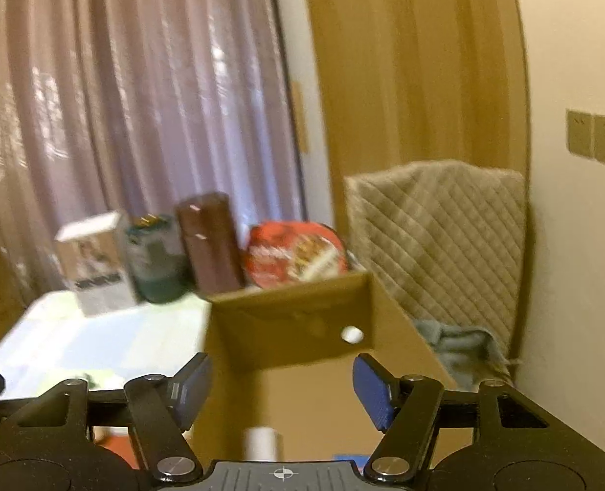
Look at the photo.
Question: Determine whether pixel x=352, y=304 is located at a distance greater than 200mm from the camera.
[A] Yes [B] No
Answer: A

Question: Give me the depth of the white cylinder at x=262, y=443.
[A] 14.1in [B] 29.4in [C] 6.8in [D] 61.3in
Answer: A

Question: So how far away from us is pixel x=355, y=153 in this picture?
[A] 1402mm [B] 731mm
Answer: B

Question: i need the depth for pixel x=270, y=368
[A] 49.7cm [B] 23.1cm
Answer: A

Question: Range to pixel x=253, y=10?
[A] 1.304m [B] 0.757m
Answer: A

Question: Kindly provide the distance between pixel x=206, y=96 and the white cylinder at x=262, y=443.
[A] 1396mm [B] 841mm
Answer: A

